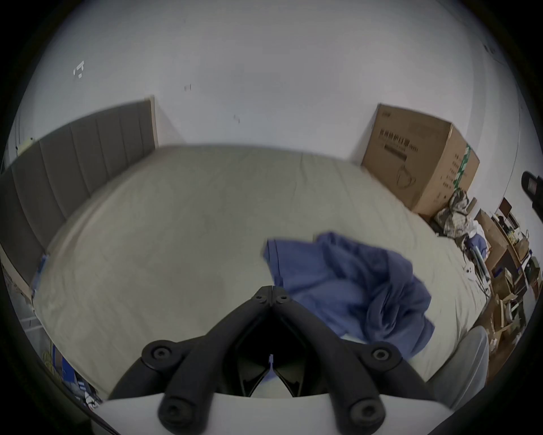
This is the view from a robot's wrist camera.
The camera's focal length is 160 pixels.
please estimate depth for the point at (385, 124)
Report lengths in centimetres. A rough figure will do.
I'd estimate 74 centimetres.
need distance the point at (317, 129) to the point at (314, 224)
Report lengths in centimetres. A rough figure will do.
Around 79 centimetres.
does the camera sit more than 60 centimetres from the point at (314, 224)
no
Out of the point at (392, 219) and the point at (317, 129), which is closer in?
The closer one is the point at (392, 219).
Range to the point at (213, 220) in centimetres? A rough figure will do.
The point at (213, 220) sits about 38 centimetres away.
Need depth of the point at (226, 156) from the camera. Report lengths in centimetres. A rough figure will do.
74 centimetres or so.
Using depth, how far is the point at (385, 124) from the point at (213, 220) in centimetres? A rough figure will do.
roughly 112 centimetres
Give me the range from the camera to the point at (329, 133). Report lengths in centimetres. A rough figure will do.
Roughly 93 centimetres.
